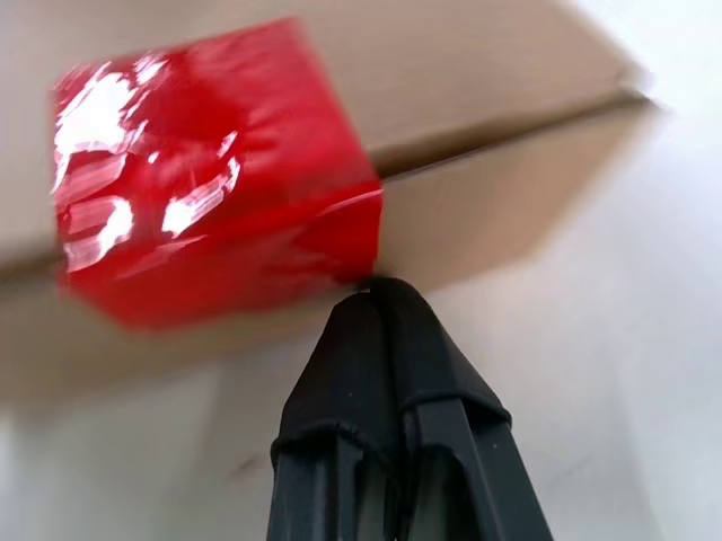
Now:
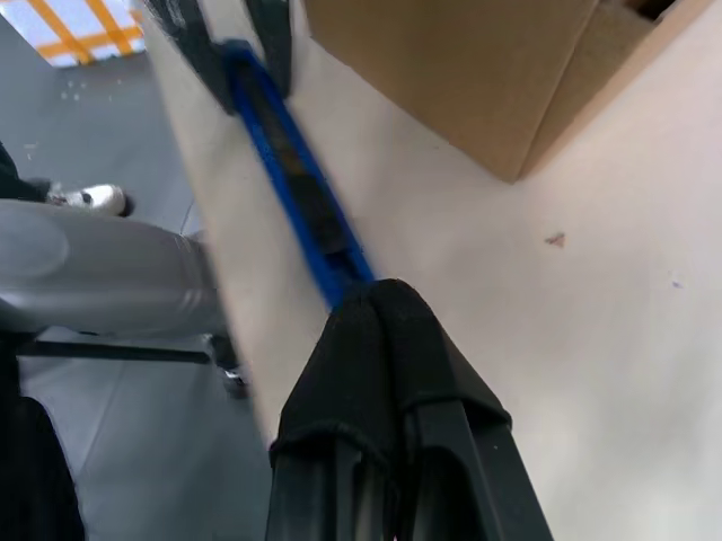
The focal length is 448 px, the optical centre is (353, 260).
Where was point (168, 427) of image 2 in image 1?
out of view
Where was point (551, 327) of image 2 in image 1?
out of view
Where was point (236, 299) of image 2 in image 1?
out of view
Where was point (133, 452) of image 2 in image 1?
out of view
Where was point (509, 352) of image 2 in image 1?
out of view
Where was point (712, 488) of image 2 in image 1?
out of view
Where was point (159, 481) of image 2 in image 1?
out of view
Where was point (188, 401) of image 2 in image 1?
out of view
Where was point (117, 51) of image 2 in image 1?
out of view
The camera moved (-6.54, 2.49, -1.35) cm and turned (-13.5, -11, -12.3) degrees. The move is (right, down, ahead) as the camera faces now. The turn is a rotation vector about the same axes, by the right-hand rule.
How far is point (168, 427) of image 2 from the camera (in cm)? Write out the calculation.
In image 1: out of view, so can't triangulate
Depth ≈ 84.8 cm
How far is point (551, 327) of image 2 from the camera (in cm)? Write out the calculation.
In image 1: out of view, so can't triangulate
Depth ≈ 13.1 cm
